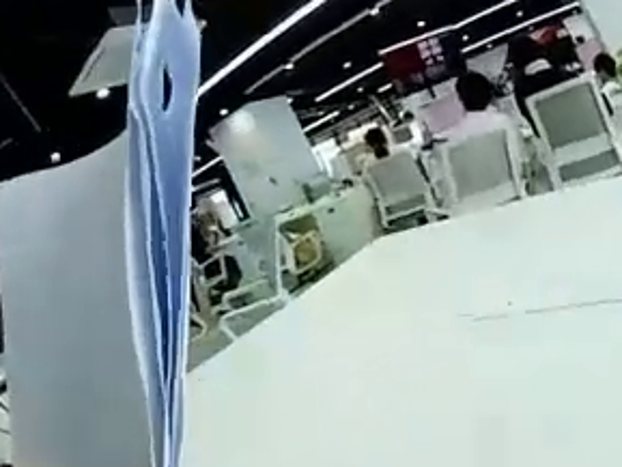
**Guess how far the spot at column 276, row 192 is from the lens. Report lengths in centimeters. Tell me briefly.**
From the viewpoint of this photo, the spot at column 276, row 192 is 562.0 cm away.

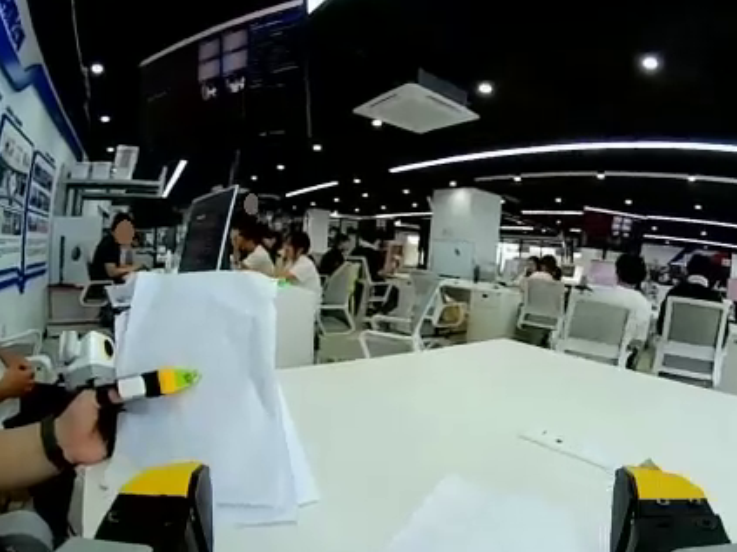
**Guess how far the spot at column 410, row 101 is from the lens. Report lengths in centimeters. Tell me briefly.**
From the viewpoint of this photo, the spot at column 410, row 101 is 320.2 cm away.

